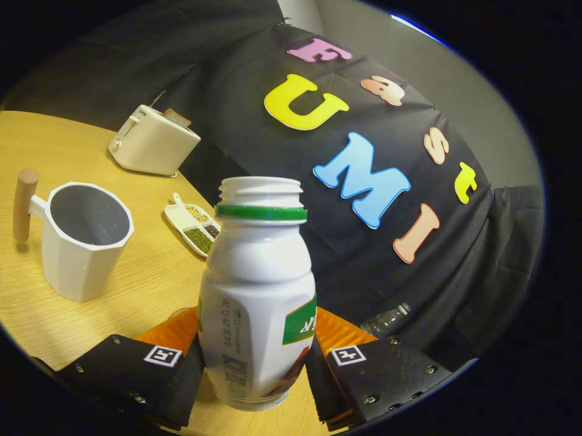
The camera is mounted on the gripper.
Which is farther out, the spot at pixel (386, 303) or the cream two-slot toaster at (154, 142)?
The spot at pixel (386, 303).
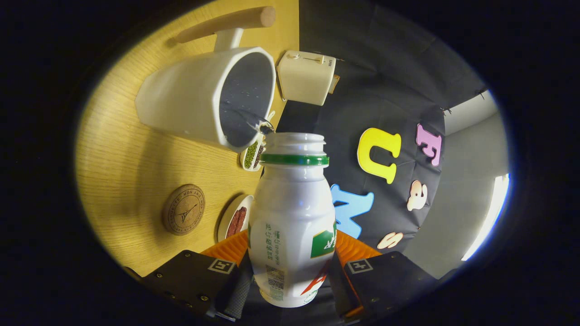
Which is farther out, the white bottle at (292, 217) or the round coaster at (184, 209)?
The round coaster.
